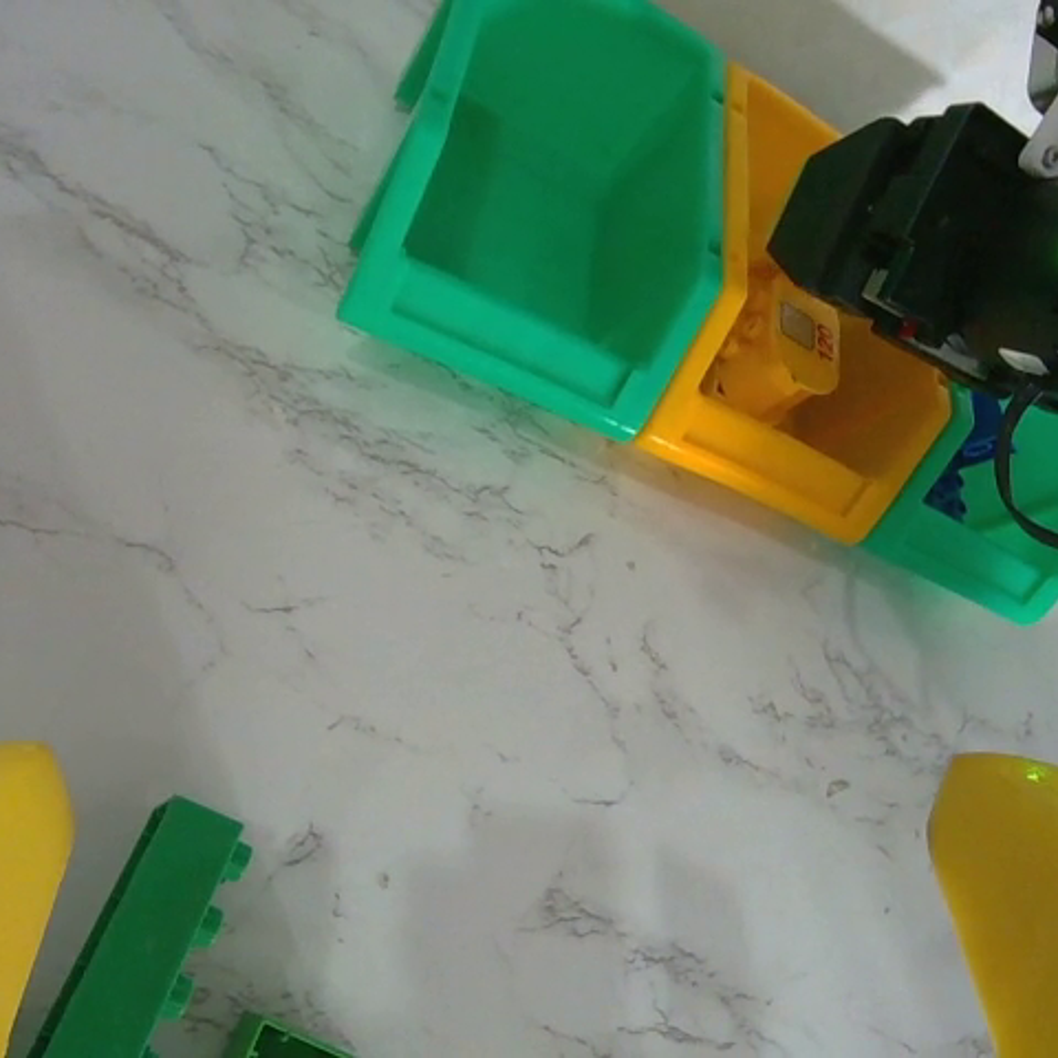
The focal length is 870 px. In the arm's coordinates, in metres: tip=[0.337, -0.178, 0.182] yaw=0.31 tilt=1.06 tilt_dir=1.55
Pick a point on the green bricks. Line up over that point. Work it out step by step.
Green bricks: pixel (144, 926)
Spot straight below the gripper: (210, 867)
Offset right in the picture ≈ -0.013 m
Offset up in the picture ≈ -0.014 m
Picture right, in the arm's axes = (cos(yaw), sin(yaw)) = (cos(0.31), sin(0.31)) = (0.952, 0.305)
Picture up, in the arm's axes = (-sin(yaw), cos(yaw)) = (-0.305, 0.952)
Move = offset right × picture right + offset up × picture up = -0.013 × (0.952, 0.305) + (-0.014) × (-0.305, 0.952) = (-0.008, -0.017) m
Target = tip + move = (0.337, -0.178) + (-0.008, -0.017) = (0.329, -0.195) m
Length of the move = √((-0.008)² + (-0.017)²) = 0.019 m
Lined up already (within 0.02 m)? 0.019 < 0.02, so yes
